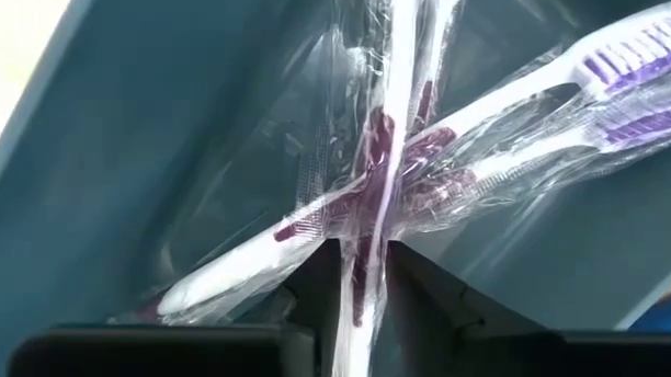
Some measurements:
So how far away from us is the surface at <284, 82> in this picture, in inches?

5.1 inches

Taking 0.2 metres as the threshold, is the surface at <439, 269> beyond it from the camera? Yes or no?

no

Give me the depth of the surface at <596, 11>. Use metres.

0.115 metres

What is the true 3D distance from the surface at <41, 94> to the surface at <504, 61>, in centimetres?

13.1 centimetres

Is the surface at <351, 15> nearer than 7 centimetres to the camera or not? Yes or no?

no

